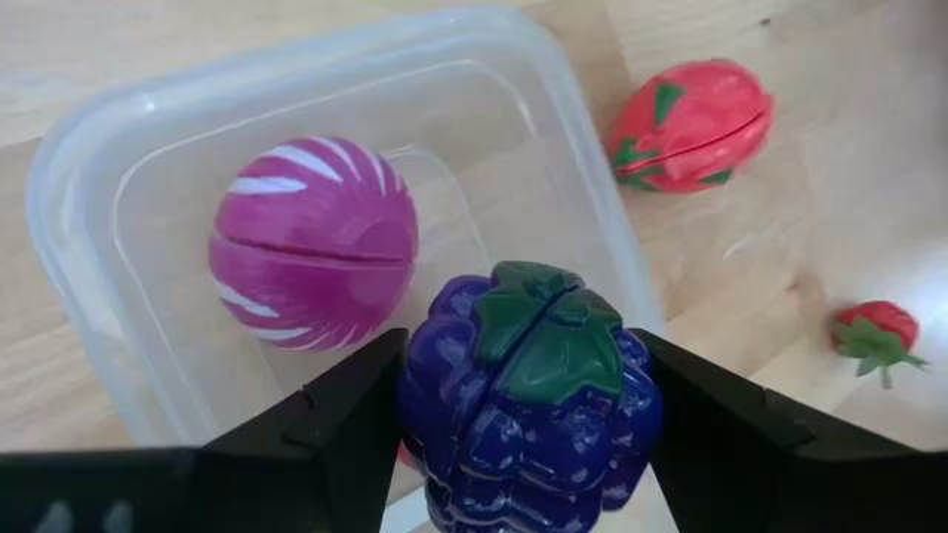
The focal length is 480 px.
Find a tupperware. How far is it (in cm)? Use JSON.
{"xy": [120, 165], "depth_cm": 13.3}
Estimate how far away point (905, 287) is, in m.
0.279
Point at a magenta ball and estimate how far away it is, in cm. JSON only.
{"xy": [313, 245], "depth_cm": 10.7}
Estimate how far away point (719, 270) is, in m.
0.221
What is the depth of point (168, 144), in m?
0.137
